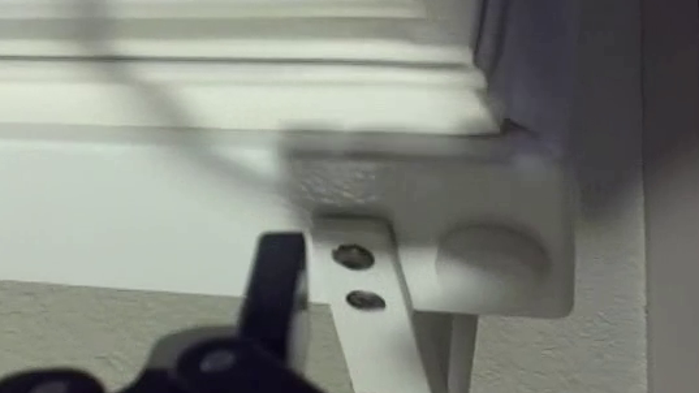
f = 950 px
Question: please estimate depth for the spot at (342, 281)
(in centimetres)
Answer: about 24.3 centimetres

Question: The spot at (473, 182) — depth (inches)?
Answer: about 8.5 inches

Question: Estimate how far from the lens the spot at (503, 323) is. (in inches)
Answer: about 20.3 inches

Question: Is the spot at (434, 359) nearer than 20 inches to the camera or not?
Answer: yep

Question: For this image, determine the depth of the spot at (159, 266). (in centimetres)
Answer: about 25.9 centimetres

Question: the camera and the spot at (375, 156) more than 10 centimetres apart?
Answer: yep

